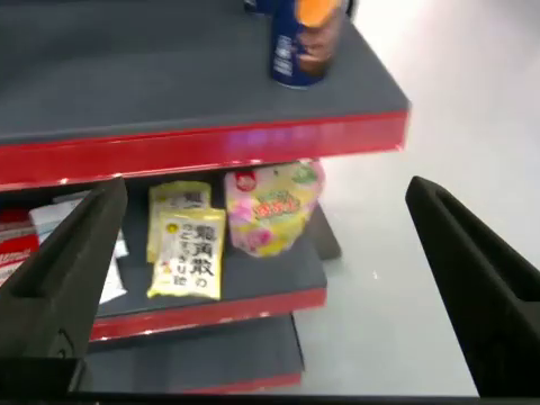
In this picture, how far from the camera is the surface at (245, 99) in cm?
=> 37.0
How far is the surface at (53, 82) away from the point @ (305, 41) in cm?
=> 26.5
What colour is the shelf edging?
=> Red
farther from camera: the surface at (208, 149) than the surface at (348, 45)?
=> No.
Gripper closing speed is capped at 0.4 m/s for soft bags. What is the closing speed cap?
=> 0.4 m/s
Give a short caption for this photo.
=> A gripper reaches toward store shelves holding bagged snacks or sweets.
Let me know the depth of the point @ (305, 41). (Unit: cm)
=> 35.0
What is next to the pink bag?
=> A yellow and white packet with black Japanese writing is to the left of the pink bag.
